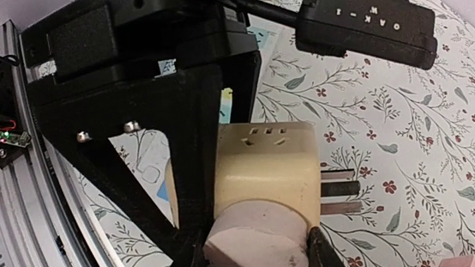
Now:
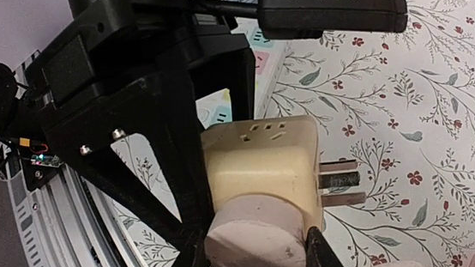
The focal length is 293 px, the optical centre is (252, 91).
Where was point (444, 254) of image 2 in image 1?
[414, 259]
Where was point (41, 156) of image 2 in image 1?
[7, 133]
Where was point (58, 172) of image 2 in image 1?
[24, 153]
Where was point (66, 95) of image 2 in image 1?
moved
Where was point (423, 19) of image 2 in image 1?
hidden
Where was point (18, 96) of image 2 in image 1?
out of view
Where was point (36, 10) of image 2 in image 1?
out of view
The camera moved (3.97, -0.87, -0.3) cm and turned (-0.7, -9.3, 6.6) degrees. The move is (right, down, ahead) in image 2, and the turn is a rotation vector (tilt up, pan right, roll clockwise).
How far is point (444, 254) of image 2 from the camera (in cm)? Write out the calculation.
Match in image 1: (414, 259)
Lens distortion: too large to triangulate
Estimated depth ≈ 21.9 cm
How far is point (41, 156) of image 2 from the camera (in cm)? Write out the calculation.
Match in image 1: (7, 133)
Lens distortion: too large to triangulate
Estimated depth ≈ 33.2 cm
